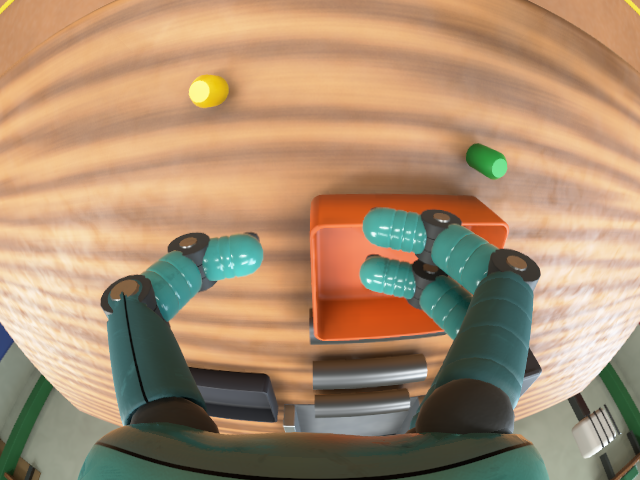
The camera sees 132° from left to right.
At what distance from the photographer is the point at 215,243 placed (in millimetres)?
103

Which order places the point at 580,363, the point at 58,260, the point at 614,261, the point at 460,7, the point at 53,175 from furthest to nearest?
1. the point at 580,363
2. the point at 614,261
3. the point at 58,260
4. the point at 53,175
5. the point at 460,7

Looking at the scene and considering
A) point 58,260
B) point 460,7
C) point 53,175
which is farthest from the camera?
point 58,260

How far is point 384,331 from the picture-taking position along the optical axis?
9.73 inches

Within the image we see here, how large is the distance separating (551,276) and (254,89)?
16.83 inches

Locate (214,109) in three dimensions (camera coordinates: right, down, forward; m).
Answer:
(-0.085, -0.105, 0.195)

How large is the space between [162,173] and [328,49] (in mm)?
177

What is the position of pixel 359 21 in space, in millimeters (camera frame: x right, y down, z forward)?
(30, -164, 162)

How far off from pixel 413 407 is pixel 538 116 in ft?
1.66

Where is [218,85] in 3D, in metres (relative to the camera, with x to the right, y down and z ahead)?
(-0.073, -0.111, 0.168)

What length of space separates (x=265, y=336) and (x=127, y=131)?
277mm

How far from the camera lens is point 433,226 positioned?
90mm

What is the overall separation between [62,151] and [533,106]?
0.48 m

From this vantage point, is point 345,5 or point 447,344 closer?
point 345,5

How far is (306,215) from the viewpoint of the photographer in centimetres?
24.5

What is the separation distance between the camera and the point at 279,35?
16.7 centimetres

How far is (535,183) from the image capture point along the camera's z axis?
0.23 metres

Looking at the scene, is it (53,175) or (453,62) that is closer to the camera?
(453,62)

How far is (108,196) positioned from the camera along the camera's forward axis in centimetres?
22.8

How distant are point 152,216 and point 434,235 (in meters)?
0.26

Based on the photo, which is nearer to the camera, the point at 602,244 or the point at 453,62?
the point at 453,62

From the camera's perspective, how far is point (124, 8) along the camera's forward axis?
0.448 feet

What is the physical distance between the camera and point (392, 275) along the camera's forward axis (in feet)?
0.36
